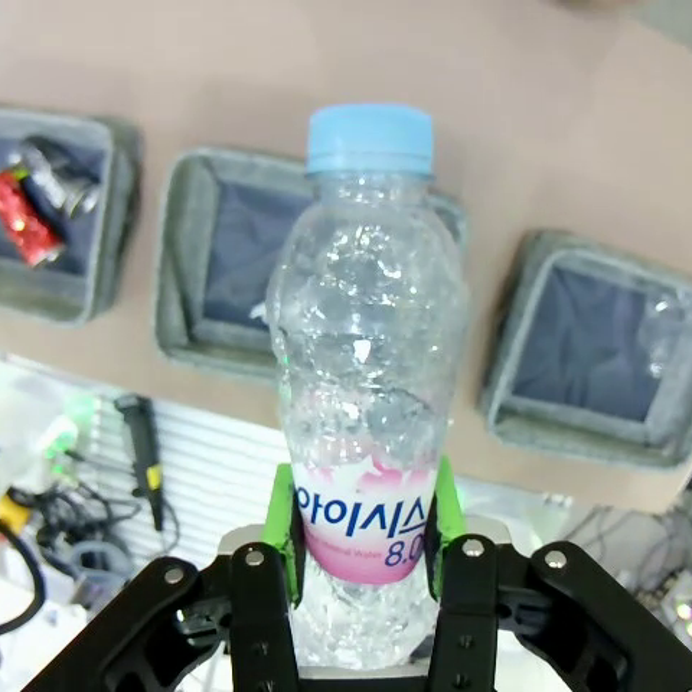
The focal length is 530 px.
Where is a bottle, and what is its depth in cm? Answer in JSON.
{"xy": [365, 309], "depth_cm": 10.3}
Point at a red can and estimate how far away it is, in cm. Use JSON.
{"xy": [39, 245], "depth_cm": 52.6}
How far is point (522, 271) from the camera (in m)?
0.528
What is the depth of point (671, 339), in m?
0.537
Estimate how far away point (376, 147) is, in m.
0.102
